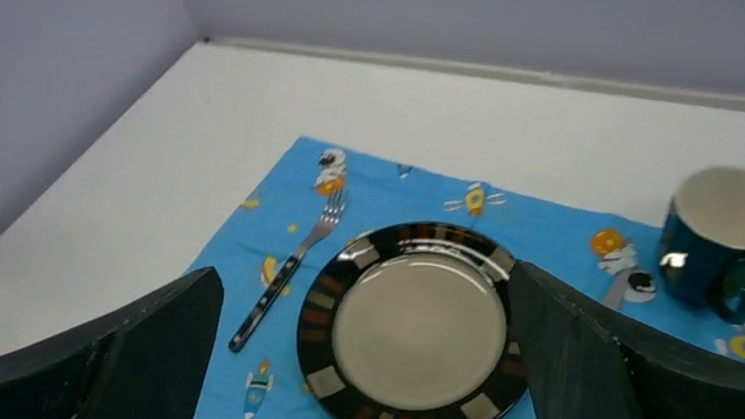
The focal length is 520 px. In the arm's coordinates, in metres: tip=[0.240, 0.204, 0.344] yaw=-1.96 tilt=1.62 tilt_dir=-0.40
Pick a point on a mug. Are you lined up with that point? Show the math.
Mug: at (727, 236)
Going straight down, the gripper lands: below the picture
Error right in the picture ≈ 0.220 m
Error up in the picture ≈ 0.153 m
Picture right, in the arm's axes = (cos(yaw), sin(yaw)) = (cos(-1.96), sin(-1.96)) = (-0.379, -0.925)
Picture up, in the arm's axes = (-sin(yaw), cos(yaw)) = (0.925, -0.379)
Move = error right · picture right + error up · picture up = 0.220 · (-0.379, -0.925) + 0.153 · (0.925, -0.379) = (0.058, -0.261) m
New position = tip + move = (0.240, 0.204) + (0.058, -0.261) = (0.298, -0.057) m
Length of the move = √(0.058² + (-0.261)²) = 0.267 m
Lined up (within 0.02 m)? 0.267 ≥ 0.02, so no
